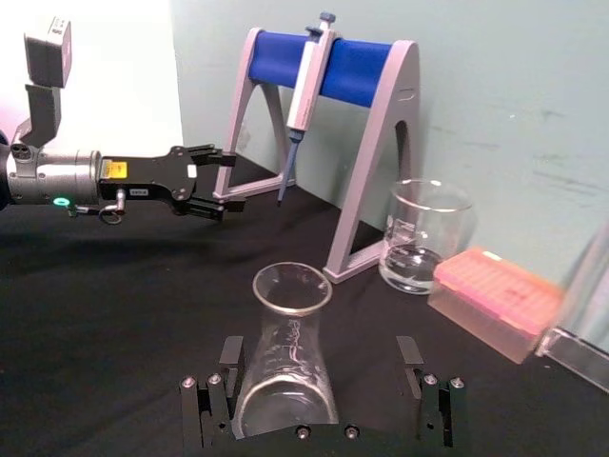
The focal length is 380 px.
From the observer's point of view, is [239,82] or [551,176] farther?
[239,82]

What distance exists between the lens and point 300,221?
0.60m

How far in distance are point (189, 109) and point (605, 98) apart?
93.6 centimetres

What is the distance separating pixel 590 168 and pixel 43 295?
0.58 metres

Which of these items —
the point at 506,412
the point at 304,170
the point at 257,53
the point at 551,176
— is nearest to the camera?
the point at 506,412

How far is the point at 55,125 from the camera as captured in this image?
326 mm

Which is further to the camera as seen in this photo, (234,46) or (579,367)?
(234,46)

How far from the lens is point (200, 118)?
3.271ft

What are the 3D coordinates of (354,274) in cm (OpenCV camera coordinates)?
(6.7, 5.9, 48.1)

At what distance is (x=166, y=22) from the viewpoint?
0.96 metres

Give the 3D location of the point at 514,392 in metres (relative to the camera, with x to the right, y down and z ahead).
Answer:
(0.193, 0.149, 0.337)

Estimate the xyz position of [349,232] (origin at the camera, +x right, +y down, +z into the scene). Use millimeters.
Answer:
(56, 5, 443)

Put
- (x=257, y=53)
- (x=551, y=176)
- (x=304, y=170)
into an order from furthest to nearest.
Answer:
(x=304, y=170), (x=257, y=53), (x=551, y=176)

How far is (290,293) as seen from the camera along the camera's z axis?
23.9 cm

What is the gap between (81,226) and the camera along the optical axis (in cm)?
54.6

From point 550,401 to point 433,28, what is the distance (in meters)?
0.41

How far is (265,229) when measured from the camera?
0.57m

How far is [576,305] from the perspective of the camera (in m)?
0.39

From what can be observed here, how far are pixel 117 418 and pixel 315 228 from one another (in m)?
0.37

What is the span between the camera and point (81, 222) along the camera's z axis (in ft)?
1.82

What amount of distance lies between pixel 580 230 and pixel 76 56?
1051 mm

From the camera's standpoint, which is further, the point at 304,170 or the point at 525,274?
the point at 304,170

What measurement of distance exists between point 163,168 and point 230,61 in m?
0.50
